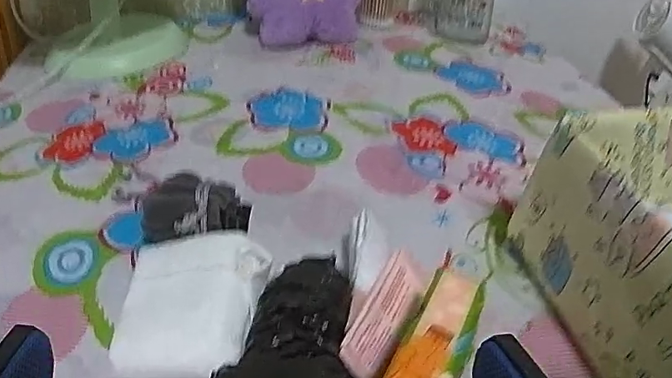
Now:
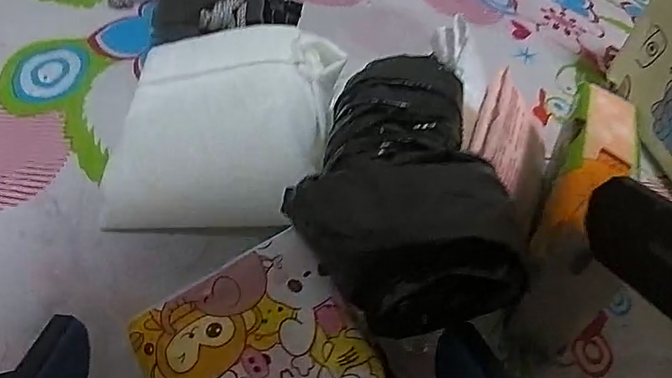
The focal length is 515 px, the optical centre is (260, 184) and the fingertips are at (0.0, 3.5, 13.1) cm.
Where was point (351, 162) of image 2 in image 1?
[251, 354]
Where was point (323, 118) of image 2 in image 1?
[255, 306]
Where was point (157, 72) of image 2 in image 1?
[144, 270]
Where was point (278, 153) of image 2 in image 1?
[220, 335]
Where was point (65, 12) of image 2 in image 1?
[79, 205]
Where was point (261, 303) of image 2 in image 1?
out of view
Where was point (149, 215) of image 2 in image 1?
[140, 373]
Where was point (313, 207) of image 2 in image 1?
out of view
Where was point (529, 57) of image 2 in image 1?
[445, 220]
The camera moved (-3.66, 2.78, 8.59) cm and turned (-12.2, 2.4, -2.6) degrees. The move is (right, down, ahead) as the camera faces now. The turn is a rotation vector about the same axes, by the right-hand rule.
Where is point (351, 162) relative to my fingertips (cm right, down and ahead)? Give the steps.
Match in image 1: (251, 354)
Lens distortion: small
Corrected for the turn = (251, 354) rotated by (12.2, -2.4, 2.6) degrees = (225, 238)
Disparity in x = 225 − 351 = -126 px
Pixels from centre = 225 − 260 = -35 px
Depth = (focal length × move right − pixels from centre × move ahead) ÷ disparity = (515 × (-3.66) − (-35) × 8.59) ÷ (-126) = (-1884.9 − (-300.65)) ÷ (-126) = -1584.25 ÷ (-126) = 12.6 cm
Right of the camera = (x − centre x) × depth ÷ focal length = (351 − 260) × 12.6 ÷ 515 = 2.2 cm
Down from the camera = (y − centre y) × depth ÷ focal length = (162 − 184) × 12.6 ÷ 515 = -0.5 cm
Offset = (right, down, depth) − fingertips = (2.2, -0.5, 12.6) − (0.0, 3.5, 13.1) = (2.2, -4.0, -0.5) cm
Between the fingers? no
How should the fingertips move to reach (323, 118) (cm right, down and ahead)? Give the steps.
Match in image 1: (255, 306)
Lens distortion: small
Corrected for the turn = (255, 306) rotated by (12.2, -2.4, 2.6) degrees = (231, 193)
Disparity in x = 231 − 323 = -92 px
Pixels from centre = 231 − 260 = -29 px
Depth = (focal length × move right − pixels from centre × move ahead) ÷ disparity = (515 × (-3.66) − (-29) × 8.59) ÷ (-92) = (-1884.9 − (-249.11)) ÷ (-92) = -1635.79 ÷ (-92) = 17.8 cm
Right of the camera = (x − centre x) × depth ÷ focal length = (323 − 260) × 17.8 ÷ 515 = 2.2 cm
Down from the camera = (y − centre y) × depth ÷ focal length = (118 − 184) × 17.8 ÷ 515 = -2.3 cm
Offset = (right, down, depth) − fingertips = (2.2, -2.3, 17.8) − (0.0, 3.5, 13.1) = (2.2, -5.8, 4.7) cm
Between the fingers? no
